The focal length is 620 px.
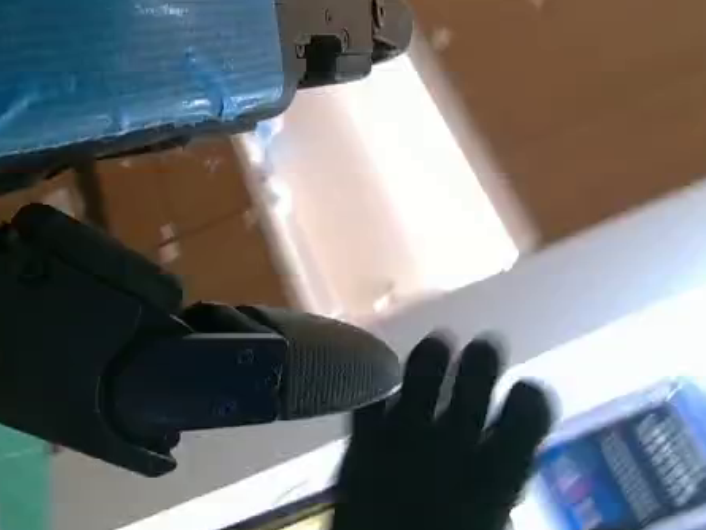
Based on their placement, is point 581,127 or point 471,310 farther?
point 581,127

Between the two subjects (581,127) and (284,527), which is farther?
(581,127)

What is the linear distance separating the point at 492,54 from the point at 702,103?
1.876ft

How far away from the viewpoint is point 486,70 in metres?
1.870

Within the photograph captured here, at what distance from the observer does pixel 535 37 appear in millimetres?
1868

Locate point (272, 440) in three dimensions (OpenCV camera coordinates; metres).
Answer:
(-0.126, 0.269, 0.965)

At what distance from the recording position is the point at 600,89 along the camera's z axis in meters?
1.778

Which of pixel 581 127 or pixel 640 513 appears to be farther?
pixel 581 127

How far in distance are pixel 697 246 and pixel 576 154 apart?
0.814 meters

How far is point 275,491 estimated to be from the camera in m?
1.041

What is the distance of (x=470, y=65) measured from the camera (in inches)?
74.35

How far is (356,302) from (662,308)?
107.9 cm

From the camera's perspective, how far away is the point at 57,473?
99.9 cm

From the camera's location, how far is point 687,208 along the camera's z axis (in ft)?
3.274

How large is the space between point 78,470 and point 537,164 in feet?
4.468

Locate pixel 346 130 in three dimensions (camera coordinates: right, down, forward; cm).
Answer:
(-2.4, -45.6, 209.8)

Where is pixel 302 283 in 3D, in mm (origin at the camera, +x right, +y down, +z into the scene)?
(-153, 52, 1846)

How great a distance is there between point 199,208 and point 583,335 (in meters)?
1.289

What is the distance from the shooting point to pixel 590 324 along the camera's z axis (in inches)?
37.65

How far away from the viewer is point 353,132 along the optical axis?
82.36 inches

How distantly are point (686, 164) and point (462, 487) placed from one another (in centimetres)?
163.6
